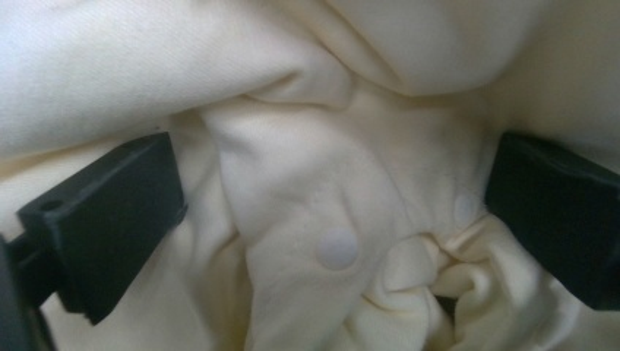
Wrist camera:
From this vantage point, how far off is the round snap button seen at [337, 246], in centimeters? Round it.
The round snap button seen at [337, 246] sits about 7 centimeters away.

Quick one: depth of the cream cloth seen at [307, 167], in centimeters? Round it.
I'd say 7 centimeters.

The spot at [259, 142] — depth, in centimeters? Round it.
The depth is 7 centimeters.

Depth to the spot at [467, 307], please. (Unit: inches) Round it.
Depth: 3 inches.

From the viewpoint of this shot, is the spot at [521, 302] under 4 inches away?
yes

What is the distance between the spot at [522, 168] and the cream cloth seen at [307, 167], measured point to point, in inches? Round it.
They're about 2 inches apart.

